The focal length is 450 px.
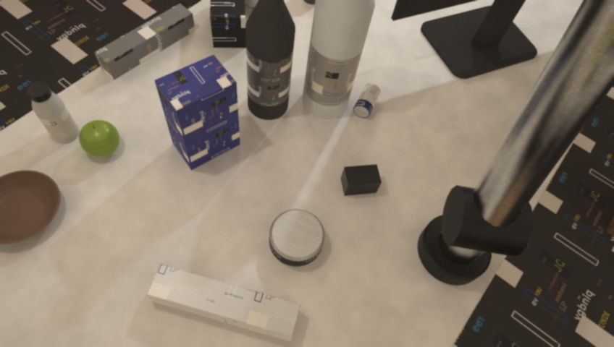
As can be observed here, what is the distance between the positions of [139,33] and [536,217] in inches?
57.63

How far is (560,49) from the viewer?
0.437 meters

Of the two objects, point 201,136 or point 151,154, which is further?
point 151,154

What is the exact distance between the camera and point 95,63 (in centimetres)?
179.2

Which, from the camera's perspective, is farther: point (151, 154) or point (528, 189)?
point (151, 154)

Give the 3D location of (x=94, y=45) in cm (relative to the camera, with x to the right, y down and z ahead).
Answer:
(-87.1, -52.7, 184.0)

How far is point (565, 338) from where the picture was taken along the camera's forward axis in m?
1.425

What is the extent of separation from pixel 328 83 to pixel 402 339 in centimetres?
41.9

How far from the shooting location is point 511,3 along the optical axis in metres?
0.858

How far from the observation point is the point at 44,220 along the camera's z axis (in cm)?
68.2

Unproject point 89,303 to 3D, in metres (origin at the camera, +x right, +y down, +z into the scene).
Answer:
(-0.308, 0.185, 0.635)

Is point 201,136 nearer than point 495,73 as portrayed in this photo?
Yes

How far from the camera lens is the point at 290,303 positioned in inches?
24.60

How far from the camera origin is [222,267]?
680 mm

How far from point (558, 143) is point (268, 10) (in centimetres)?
40.9

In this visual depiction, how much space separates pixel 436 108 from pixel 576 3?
1.748 feet

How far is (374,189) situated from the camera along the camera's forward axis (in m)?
0.754
